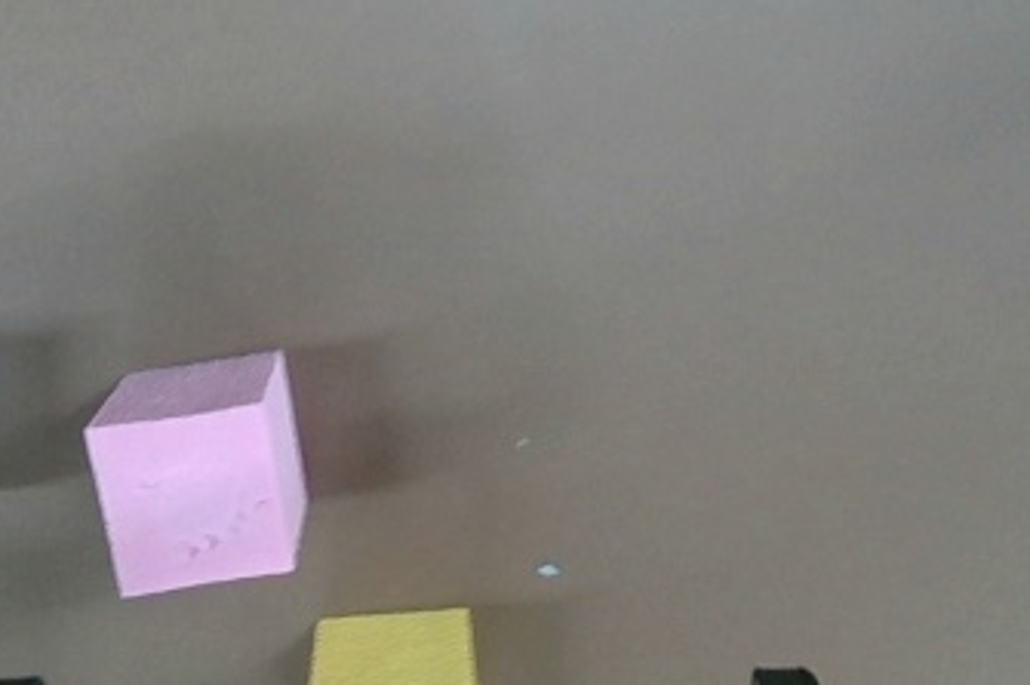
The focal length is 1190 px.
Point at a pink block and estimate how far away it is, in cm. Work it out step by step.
Position in the image: (198, 459)
Endpoints: (179, 366), (215, 581)
Span in pixels = sqrt((215 - 179)^2 + (581 - 366)^2) = 218 px
Physical span: about 7.9 cm
Distance from the camera = focal length * physical span / span in pixels = 1190 * 7.9 / 218 = 43.1 cm
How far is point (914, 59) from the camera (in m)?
0.439
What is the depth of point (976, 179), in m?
0.450
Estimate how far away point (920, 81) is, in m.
0.440
